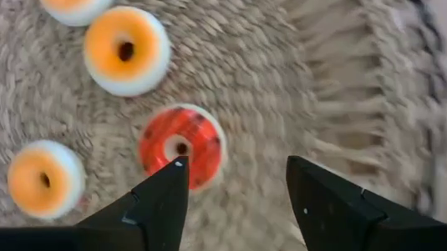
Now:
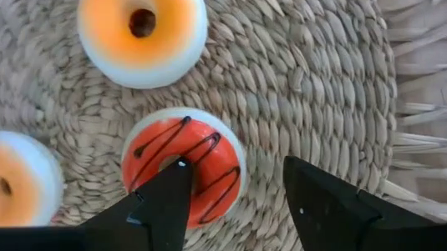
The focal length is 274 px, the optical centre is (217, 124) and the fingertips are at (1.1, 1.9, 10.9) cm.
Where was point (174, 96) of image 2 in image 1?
[156, 100]
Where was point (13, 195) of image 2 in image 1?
[51, 187]
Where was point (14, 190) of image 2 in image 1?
[51, 183]
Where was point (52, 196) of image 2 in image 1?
[77, 185]
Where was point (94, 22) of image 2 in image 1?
[95, 55]
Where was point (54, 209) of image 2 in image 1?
[80, 195]
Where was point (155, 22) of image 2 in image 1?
[135, 50]
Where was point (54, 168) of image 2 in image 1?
[77, 164]
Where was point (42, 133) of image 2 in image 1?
[66, 141]
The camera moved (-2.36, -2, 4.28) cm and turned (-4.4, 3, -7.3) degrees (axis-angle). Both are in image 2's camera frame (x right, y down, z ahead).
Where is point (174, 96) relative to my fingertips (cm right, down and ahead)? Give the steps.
Match in image 1: (156, 100)
Lens distortion: small
With the camera's turn undone = (156, 100) rotated by (4.4, -3, 7.3) degrees = (145, 70)
Disparity in x = 145 - 174 = -29 px
Pixels from centre = 145 - 217 = -72 px
Depth = (focal length · move right - pixels from centre · move ahead) / disparity = (274 · (-2.36) - (-72) · 4.28) / (-29) = (-646.64 - (-308.16)) / (-29) = -338.48 / (-29) = 11.7 cm
Right of the camera = (x - centre x) · depth / focal length = (174 - 217) · 11.7 / 274 = -1.8 cm
Down from the camera = (y - centre y) · depth / focal length = (96 - 124) · 11.7 / 274 = -1.2 cm
Offset = (right, down, depth) - fingertips = (-1.8, -1.2, 11.7) - (1.1, 1.9, 10.9) = (-2.9, -3.1, 0.8) cm
Is that point where the fingertips would close? no
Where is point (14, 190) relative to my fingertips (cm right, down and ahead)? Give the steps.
Match in image 1: (51, 183)
Lens distortion: small
With the camera's turn undone = (51, 183) rotated by (4.4, -3, 7.3) degrees = (28, 140)
Disparity in y = 140 - 190 = -50 px
Pixels from centre = 140 - 124 = 16 px
Depth = (focal length · move down - pixels from centre · move ahead) / disparity = (274 · (-2) - 16 · 4.28) / (-50) = (-548 - 68.48) / (-50) = -616.48 / (-50) = 12.3 cm
Right of the camera = (x - centre x) · depth / focal length = (14 - 217) · 12.3 / 274 = -9.1 cm
Down from the camera = (y - centre y) · depth / focal length = (190 - 124) · 12.3 / 274 = 3.0 cm
Offset = (right, down, depth) - fingertips = (-9.1, 3.0, 12.3) - (1.1, 1.9, 10.9) = (-10.2, 1.1, 1.4) cm
Is that point where the fingertips would close? no
